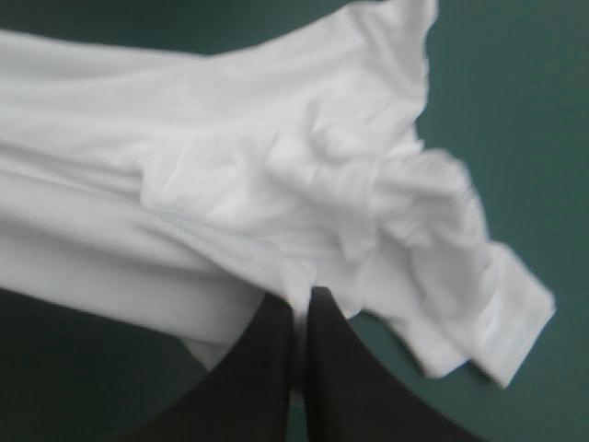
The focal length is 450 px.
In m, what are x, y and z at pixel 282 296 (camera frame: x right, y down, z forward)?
(-0.003, 0.024, 0.110)

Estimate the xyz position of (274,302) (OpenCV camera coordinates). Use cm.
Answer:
(-0.4, 2.4, 10.7)

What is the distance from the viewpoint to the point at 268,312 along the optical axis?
3.98 inches

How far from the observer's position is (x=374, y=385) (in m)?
0.07

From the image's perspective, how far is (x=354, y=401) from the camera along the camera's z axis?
70 millimetres

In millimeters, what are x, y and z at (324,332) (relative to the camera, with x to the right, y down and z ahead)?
(6, 27, 93)

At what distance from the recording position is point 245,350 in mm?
86

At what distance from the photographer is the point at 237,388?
2.89 inches

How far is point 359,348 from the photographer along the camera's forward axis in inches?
3.49

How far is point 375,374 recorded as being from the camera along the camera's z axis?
7.9 centimetres

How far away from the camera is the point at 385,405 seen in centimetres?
6.9

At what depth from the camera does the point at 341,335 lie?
92 millimetres
